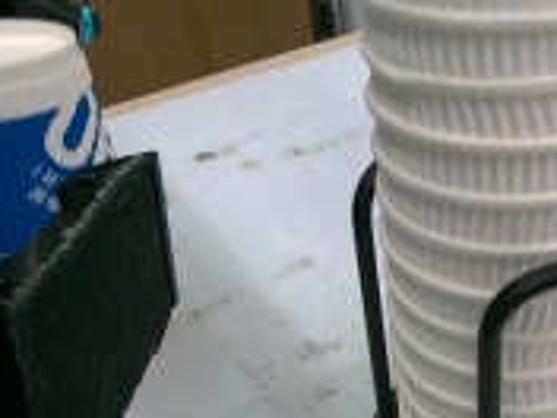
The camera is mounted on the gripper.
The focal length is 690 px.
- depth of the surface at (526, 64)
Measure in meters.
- 0.142 m
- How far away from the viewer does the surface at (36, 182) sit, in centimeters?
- 24.1 cm
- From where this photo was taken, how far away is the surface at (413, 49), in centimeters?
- 15.6 cm
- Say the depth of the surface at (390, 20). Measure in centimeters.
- 16.0 cm
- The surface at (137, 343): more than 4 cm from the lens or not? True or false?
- true
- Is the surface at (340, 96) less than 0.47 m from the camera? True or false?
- false
